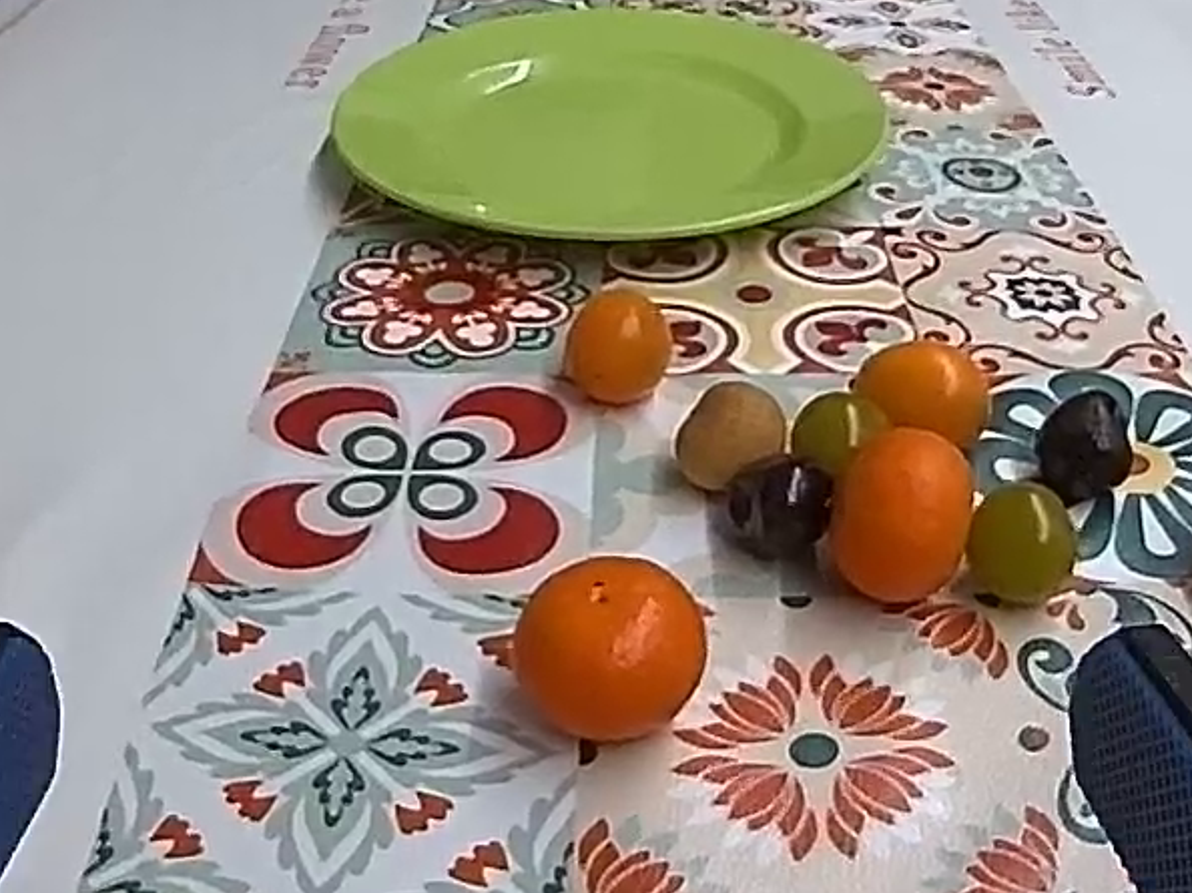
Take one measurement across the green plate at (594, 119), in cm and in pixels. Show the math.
Physical span ≈ 21.6 cm
Opposite edges: (334, 124), (885, 124)
Span in pixels = 885 − 334 = 551 px
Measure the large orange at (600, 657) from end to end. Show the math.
Physical span ≈ 3.9 cm
Opposite edges: (550, 722), (668, 572)
Span in pixels = √((668 − 550)² + (722 − 572)²) = 191 px
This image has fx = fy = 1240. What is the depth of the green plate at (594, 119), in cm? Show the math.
Depth = focal length × physical span / span in pixels = 1240 × 21.6 / 551 = 48.6 cm
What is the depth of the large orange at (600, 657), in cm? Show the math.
Depth = focal length × physical span / span in pixels = 1240 × 3.9 / 191 = 25.3 cm
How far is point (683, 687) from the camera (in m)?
0.238
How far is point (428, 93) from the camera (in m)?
0.518
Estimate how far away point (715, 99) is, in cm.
52.4
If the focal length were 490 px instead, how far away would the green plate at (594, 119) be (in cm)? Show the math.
Depth = focal length × physical span / span in pixels = 490 × 21.6 / 551 = 19.2 cm
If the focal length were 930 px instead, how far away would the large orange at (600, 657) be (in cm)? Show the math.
Depth = focal length × physical span / span in pixels = 930 × 3.9 / 191 = 19.0 cm
